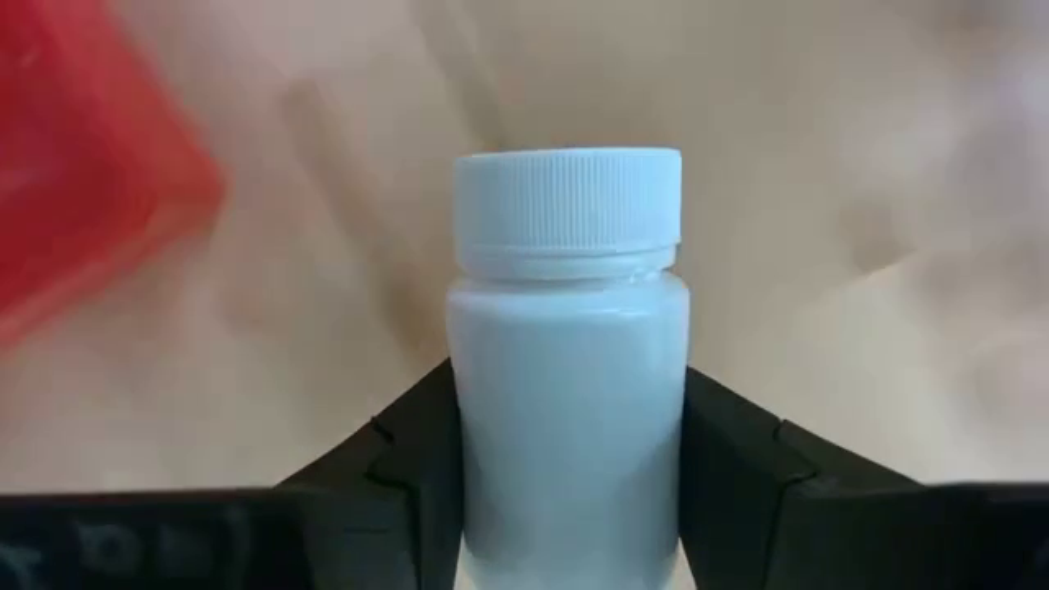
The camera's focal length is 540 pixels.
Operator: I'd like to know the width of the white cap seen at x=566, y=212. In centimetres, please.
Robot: 1.7
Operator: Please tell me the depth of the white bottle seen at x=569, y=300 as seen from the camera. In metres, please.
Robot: 0.073
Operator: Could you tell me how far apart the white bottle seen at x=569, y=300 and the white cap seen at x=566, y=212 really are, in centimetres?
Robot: 1.2
